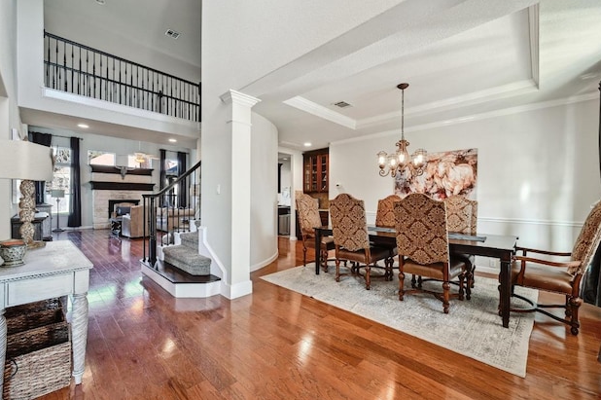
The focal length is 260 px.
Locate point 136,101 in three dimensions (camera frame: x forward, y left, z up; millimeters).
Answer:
(6429, 3993, 2398)

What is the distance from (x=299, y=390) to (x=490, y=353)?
1508 mm

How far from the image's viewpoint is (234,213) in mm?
3134

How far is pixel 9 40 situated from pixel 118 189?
24.4 feet

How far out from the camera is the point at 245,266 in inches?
129

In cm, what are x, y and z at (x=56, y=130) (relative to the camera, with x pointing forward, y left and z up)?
(827, 761, 216)

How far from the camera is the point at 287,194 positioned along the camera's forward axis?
373 inches

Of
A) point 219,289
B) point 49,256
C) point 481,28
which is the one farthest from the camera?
point 219,289

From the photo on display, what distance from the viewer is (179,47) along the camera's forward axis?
6034 millimetres

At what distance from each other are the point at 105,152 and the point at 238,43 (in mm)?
8797

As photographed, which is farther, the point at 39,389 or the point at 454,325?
the point at 454,325

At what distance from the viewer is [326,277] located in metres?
3.89

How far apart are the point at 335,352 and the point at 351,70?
2580 millimetres

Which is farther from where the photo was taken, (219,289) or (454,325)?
(219,289)

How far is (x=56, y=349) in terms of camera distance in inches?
64.0

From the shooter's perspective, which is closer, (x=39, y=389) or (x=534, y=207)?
(x=39, y=389)

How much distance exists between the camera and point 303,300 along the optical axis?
10.1ft

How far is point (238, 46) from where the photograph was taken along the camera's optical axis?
300 centimetres

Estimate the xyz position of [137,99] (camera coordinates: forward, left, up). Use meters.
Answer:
(5.83, 3.60, 2.22)

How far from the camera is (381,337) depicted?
2.27 meters

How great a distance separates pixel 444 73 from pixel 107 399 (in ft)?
14.3

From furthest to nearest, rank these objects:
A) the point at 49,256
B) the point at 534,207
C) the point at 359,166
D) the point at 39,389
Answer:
the point at 359,166 → the point at 534,207 → the point at 49,256 → the point at 39,389

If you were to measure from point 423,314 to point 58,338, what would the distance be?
3.03 m
